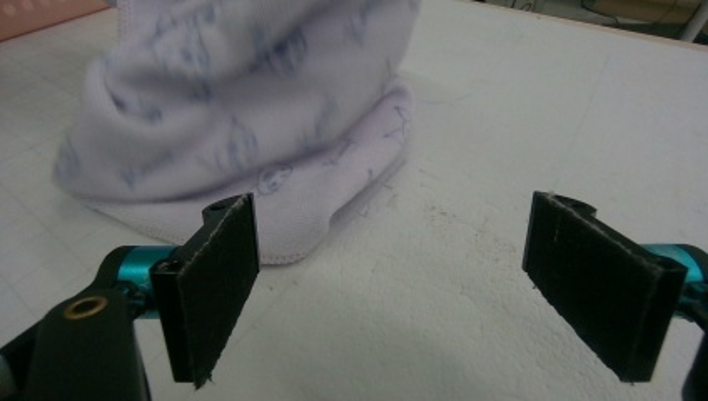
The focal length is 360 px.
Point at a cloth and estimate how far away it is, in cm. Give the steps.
Location: (187, 114)
Endpoints: (72, 131), (408, 131)
Span in the image = 408 - 72 = 336 px
Real span ≈ 17.4 cm
Distance = focal length × real span / span in the image = 360 × 17.4 / 336 = 18.6 cm
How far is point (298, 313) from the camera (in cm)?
14.3
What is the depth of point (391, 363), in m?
0.129
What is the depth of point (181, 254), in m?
0.069
